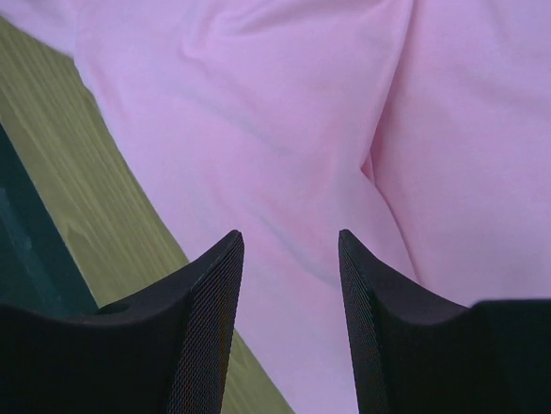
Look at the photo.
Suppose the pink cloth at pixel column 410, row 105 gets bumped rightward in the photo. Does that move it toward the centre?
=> no
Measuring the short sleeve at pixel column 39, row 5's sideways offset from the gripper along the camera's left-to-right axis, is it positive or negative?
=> negative
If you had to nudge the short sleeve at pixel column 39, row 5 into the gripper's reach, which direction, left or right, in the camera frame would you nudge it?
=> right
